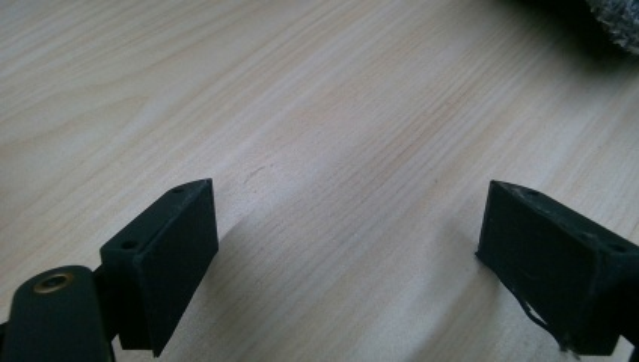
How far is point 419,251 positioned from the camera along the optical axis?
106 mm

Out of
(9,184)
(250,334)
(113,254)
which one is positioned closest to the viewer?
(113,254)

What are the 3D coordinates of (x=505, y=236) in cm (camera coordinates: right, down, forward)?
(4.7, 1.4, 8.3)

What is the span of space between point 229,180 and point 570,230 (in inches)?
3.84

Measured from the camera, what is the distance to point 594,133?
0.418ft

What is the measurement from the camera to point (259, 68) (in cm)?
14.1

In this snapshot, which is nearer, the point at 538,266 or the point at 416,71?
the point at 538,266

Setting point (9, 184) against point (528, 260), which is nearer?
point (528, 260)

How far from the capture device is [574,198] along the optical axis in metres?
0.115

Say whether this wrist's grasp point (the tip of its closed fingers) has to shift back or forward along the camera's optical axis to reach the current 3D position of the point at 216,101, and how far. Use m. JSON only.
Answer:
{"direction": "forward", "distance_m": 0.019}

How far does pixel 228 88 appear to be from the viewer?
136mm

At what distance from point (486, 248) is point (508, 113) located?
61mm

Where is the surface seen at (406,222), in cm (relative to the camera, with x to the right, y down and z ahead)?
(2.9, 1.4, 11.0)

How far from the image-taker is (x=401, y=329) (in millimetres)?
96

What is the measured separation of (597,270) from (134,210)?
125 mm

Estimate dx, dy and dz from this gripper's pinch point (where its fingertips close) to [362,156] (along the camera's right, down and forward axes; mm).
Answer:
(6, -17, 8)

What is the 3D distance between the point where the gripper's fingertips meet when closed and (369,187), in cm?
1.0

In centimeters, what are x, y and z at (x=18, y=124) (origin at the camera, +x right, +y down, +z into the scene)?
(-11.8, -2.2, 12.7)

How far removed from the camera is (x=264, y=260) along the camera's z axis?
0.341 ft

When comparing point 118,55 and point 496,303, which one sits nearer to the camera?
point 496,303

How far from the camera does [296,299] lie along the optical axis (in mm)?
99

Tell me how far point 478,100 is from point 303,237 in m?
0.091

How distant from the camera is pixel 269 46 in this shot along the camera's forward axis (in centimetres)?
14.7

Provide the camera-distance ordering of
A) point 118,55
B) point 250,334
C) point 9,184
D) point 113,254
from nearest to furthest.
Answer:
point 113,254 < point 250,334 < point 9,184 < point 118,55

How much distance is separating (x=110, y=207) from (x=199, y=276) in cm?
5.2

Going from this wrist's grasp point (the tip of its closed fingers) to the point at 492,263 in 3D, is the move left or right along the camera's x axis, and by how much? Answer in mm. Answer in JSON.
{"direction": "right", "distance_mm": 42}

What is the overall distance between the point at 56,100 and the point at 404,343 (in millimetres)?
160
